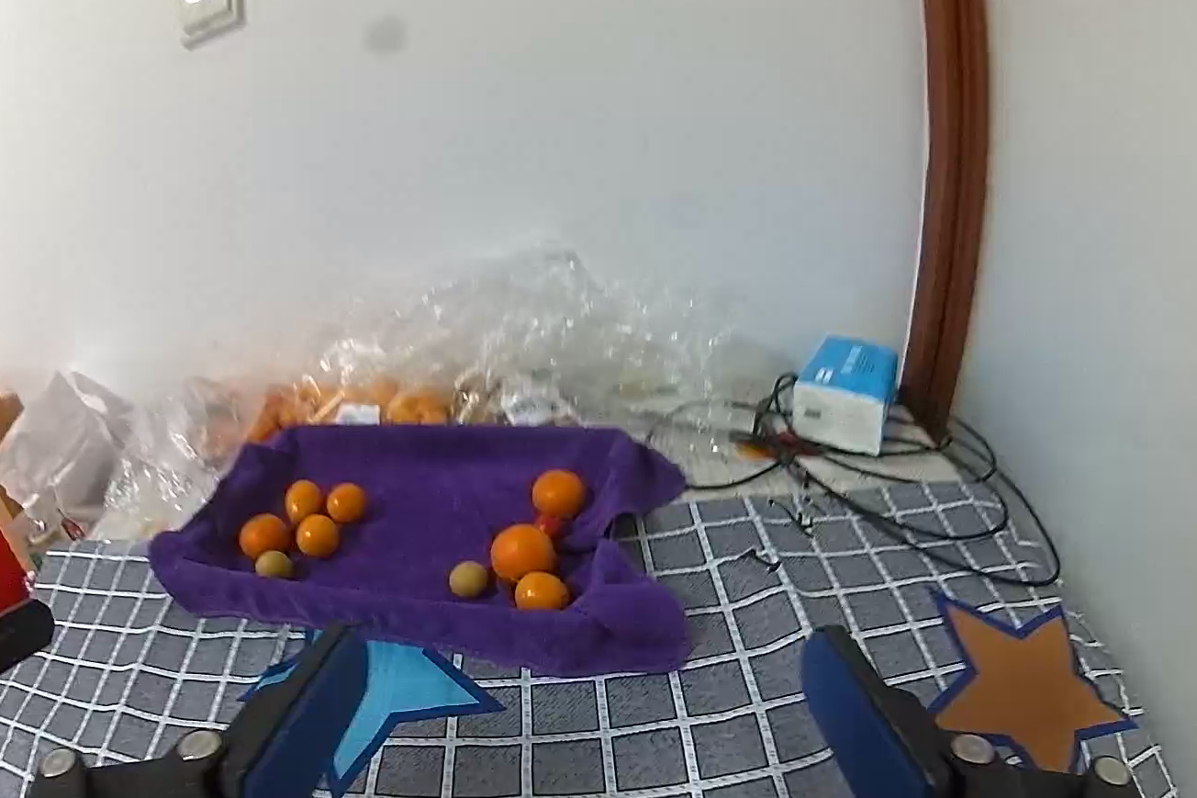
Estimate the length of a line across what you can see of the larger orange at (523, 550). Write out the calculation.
Physical size: about 4.1 cm
Endpoints: (490, 561), (552, 542)
Apparent size = sqrt((552 - 490)^2 + (561 - 542)^2) = 65 px
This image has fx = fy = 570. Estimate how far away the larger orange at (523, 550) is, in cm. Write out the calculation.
Depth = focal length * physical size / apparent size = 570 * 4.1 / 65 = 36.0 cm
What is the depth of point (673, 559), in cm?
39.0
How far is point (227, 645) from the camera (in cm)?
33.1
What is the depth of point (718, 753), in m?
0.264
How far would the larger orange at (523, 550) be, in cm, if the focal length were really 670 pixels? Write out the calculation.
Depth = focal length * physical size / apparent size = 670 * 4.1 / 65 = 42.3 cm
